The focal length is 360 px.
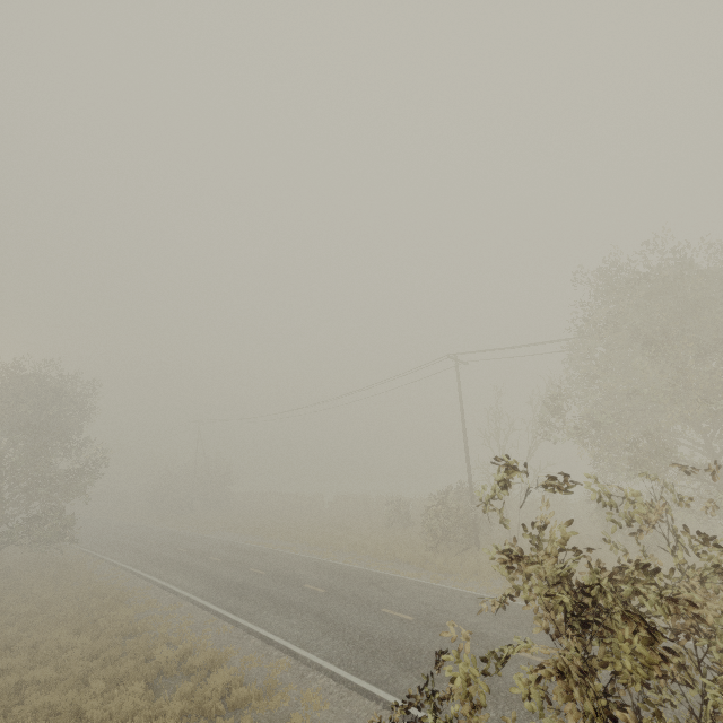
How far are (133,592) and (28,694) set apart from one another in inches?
347

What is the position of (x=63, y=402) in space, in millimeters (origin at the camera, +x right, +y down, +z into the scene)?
(-19904, 2757, 24172)

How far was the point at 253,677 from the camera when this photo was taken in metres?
11.1

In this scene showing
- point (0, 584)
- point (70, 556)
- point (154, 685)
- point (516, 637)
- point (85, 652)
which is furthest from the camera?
point (70, 556)

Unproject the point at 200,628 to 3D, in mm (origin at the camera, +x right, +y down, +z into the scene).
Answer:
(-6499, 10786, 14594)

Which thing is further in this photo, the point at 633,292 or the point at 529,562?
the point at 633,292

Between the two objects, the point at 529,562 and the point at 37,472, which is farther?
the point at 37,472

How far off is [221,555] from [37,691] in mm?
13796

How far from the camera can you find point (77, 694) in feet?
36.0

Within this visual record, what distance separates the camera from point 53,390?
2294cm

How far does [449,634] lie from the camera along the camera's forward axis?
4.19m

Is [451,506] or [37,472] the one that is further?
[37,472]

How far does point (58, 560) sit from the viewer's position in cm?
2603

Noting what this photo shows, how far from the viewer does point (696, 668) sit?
14.9ft

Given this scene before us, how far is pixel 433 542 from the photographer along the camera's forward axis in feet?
75.3

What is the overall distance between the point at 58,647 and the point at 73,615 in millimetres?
2057

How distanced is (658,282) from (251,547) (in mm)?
28601

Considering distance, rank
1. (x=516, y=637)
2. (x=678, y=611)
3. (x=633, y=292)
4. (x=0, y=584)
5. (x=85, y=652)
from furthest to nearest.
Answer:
(x=0, y=584) > (x=633, y=292) > (x=85, y=652) > (x=516, y=637) > (x=678, y=611)

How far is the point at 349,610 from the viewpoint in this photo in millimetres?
14484

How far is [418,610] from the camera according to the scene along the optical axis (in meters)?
14.0

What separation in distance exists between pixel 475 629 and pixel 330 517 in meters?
25.1
